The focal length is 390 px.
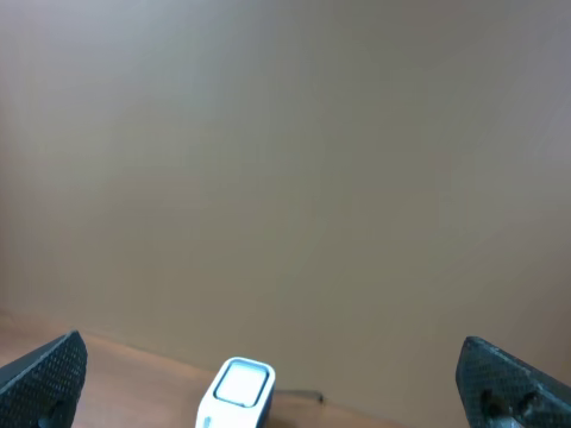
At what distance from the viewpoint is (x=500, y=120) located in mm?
590

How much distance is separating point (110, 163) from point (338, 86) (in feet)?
1.63

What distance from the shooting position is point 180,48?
0.74 m

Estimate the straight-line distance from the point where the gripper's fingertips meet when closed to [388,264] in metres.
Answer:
0.59

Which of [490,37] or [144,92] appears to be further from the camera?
[144,92]

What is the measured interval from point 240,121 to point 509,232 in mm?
482

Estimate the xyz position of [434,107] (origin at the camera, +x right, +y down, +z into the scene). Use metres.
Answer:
(0.236, -0.168, 0.615)

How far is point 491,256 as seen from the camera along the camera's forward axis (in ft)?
1.99

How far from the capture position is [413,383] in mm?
654

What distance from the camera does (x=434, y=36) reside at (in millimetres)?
609

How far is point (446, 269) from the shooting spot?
62.5 centimetres

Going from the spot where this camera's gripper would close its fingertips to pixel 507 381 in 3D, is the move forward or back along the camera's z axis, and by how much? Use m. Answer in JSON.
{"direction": "back", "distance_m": 0.018}

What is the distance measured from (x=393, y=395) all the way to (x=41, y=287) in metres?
0.81

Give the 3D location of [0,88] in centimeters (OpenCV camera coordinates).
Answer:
(-67.7, -29.8, 88.4)

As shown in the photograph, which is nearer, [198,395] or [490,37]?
[490,37]

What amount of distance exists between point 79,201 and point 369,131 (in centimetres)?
63.6

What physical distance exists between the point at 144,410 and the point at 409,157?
59.8cm

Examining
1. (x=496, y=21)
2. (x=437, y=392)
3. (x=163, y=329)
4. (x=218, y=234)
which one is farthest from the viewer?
(x=163, y=329)

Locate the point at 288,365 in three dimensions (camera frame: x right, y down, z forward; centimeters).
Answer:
(0.5, 28.2, 71.9)

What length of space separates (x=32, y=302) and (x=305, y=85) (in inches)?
31.94

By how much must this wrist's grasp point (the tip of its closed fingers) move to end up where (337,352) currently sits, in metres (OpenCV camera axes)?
(0.095, 0.212, 0.595)

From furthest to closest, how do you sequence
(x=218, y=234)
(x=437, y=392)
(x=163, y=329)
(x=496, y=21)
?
(x=163, y=329), (x=218, y=234), (x=437, y=392), (x=496, y=21)

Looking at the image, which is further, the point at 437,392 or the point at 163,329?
the point at 163,329

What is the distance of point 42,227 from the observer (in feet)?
2.87

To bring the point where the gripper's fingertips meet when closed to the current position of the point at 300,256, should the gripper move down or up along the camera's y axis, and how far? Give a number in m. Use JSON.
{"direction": "down", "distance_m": 0.041}

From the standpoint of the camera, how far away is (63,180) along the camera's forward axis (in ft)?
2.78

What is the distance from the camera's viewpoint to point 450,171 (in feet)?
2.02
